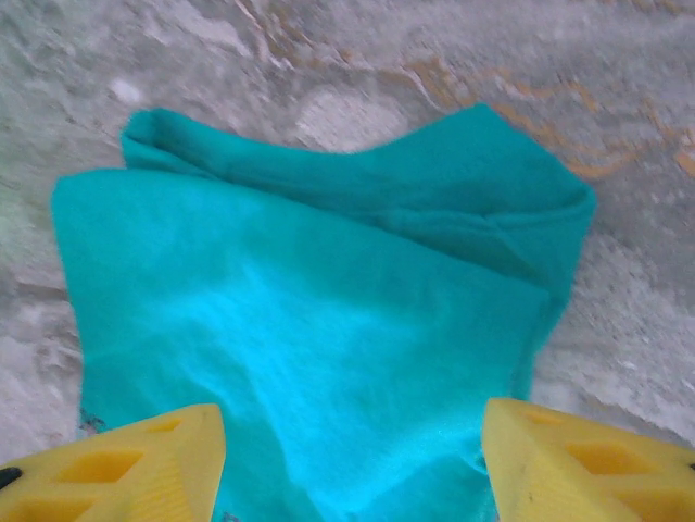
Is it the case that the surface at (x=193, y=487) is closer to the camera than the surface at (x=485, y=245)?
yes
Estimate how far from the lens the surface at (x=151, y=96) is.
approximately 242 millimeters
Give the depth of the surface at (x=444, y=90) relative to the camera.
approximately 156 millimeters
Does the surface at (x=127, y=249) lie farther from the camera than the surface at (x=166, y=435)?
yes
So how far away from us is the surface at (x=371, y=283) in this picture?
approximately 135 millimeters
